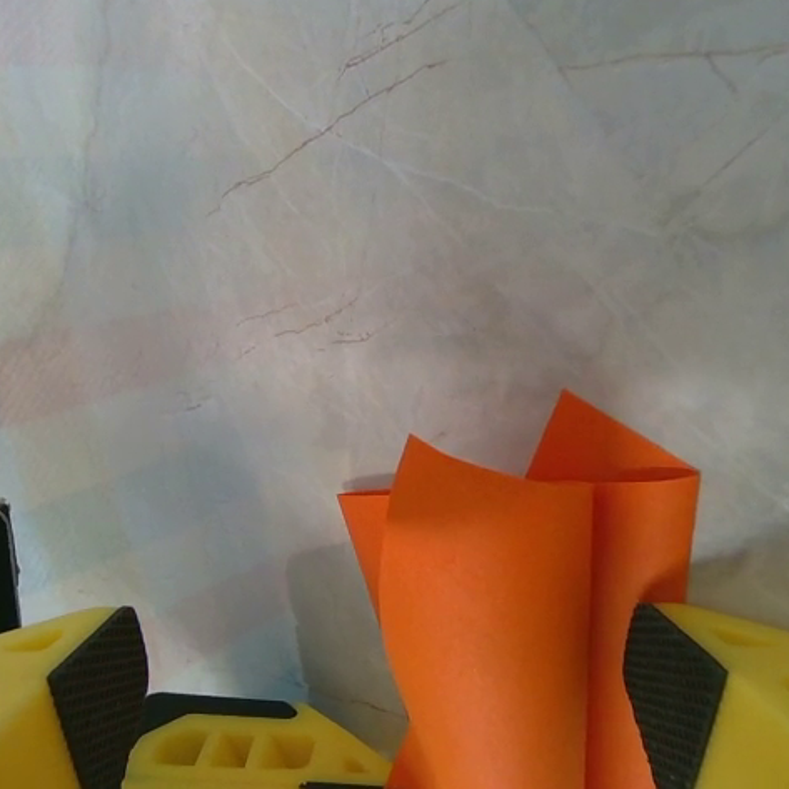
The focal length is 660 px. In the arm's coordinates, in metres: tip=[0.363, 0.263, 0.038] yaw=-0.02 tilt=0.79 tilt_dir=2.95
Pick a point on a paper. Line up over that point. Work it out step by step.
Paper: at (506, 581)
Where the gripper would land: (412, 618)
Error right in the image: about 0.013 m
Error up in the image: about 0.010 m
Image right, in the arm's axes = (cos(yaw), sin(yaw)) = (cos(-0.02), sin(-0.02)) = (1.000, -0.020)
Image up, in the arm's axes = (-sin(yaw), cos(yaw)) = (0.020, 1.000)
Move = error right * image right + error up * image up = 0.013 * (1.000, -0.020) + 0.010 * (0.020, 1.000) = (0.013, 0.010) m
Goal = tip + move = (0.363, 0.263) + (0.013, 0.010) = (0.376, 0.273) m
Length of the move = sqrt(0.013^2 + 0.010^2) = 0.016 m
Already lined up (within 0.02 m)? 0.016 < 0.02, so yes
